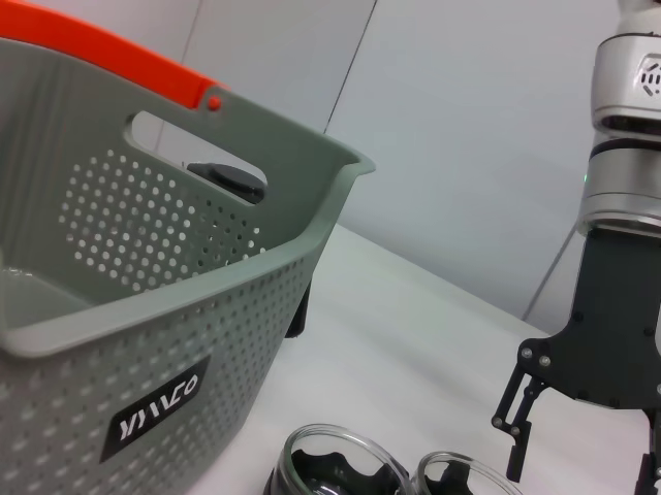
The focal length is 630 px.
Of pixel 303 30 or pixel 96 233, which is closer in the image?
pixel 96 233

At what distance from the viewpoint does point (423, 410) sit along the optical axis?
520 millimetres

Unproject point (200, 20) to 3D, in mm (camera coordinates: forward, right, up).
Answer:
(624, -121, 229)

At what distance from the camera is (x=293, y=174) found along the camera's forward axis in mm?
393

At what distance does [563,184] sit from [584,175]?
27 mm

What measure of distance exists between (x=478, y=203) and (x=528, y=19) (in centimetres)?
24.6

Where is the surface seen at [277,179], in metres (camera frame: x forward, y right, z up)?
(0.398, -0.030, 0.046)

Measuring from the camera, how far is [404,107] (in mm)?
889

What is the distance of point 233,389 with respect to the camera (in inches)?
12.34

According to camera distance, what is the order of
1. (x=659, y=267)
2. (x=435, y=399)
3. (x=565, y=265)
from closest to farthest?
(x=659, y=267)
(x=435, y=399)
(x=565, y=265)

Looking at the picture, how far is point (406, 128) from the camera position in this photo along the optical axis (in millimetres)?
895

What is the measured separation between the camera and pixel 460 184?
88.6 centimetres

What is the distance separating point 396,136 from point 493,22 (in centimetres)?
19.3

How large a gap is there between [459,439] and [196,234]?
26.1 centimetres

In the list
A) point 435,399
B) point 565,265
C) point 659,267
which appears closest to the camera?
point 659,267

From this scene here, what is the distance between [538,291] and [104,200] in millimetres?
637

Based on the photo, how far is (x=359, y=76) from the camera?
901 millimetres

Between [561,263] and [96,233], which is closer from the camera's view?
[96,233]

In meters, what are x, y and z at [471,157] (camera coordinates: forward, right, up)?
(0.873, 0.204, 0.132)

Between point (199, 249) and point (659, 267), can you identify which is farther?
point (199, 249)

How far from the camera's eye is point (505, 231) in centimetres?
87.9

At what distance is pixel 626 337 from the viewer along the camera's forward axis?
0.362 meters

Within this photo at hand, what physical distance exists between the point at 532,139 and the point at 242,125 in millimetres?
553
